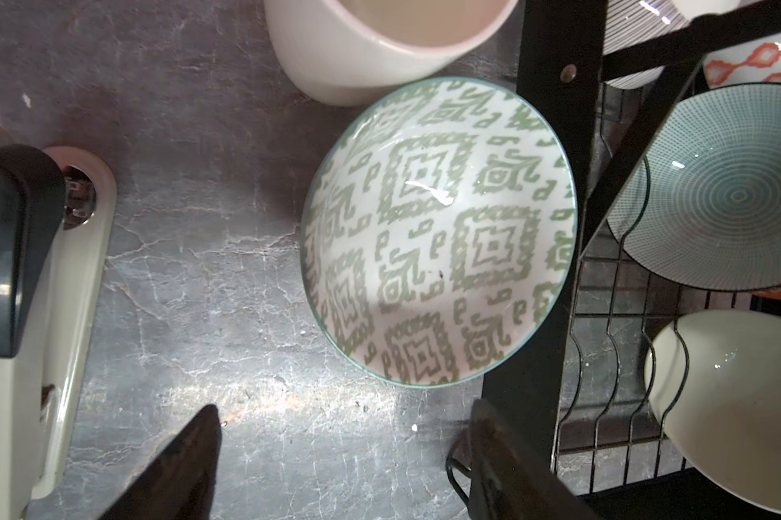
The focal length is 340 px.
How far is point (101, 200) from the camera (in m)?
0.157
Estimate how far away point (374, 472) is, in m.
0.220
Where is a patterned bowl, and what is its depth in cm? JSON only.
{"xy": [440, 214], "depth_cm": 18.3}
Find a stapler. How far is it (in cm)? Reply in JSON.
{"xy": [19, 204], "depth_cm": 10.7}
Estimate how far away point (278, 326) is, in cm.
19.4
